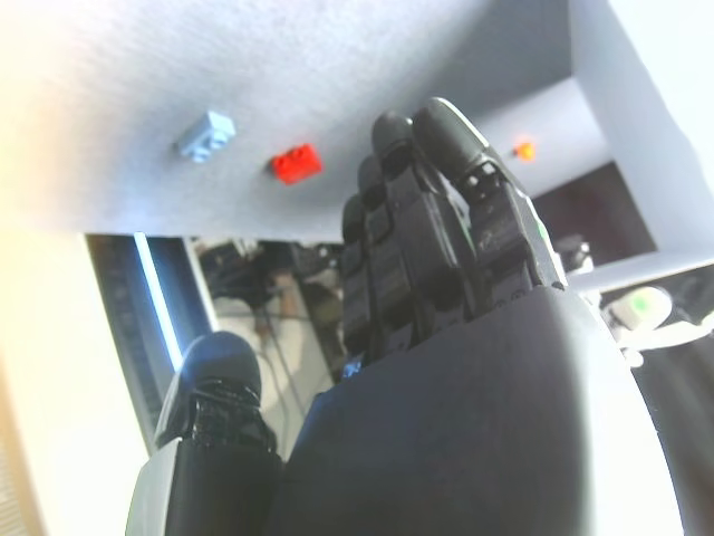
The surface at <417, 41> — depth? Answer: 0.21 m.
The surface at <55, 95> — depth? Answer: 0.16 m.
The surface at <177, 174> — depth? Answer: 0.25 m.
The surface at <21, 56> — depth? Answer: 0.14 m.
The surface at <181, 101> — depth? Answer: 0.19 m.
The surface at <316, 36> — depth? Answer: 0.18 m.
